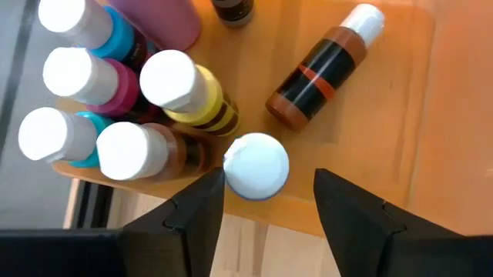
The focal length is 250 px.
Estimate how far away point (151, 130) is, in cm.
12.0
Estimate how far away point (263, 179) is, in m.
0.10
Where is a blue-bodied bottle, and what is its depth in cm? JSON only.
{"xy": [256, 165], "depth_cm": 10.0}
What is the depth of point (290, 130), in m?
0.20
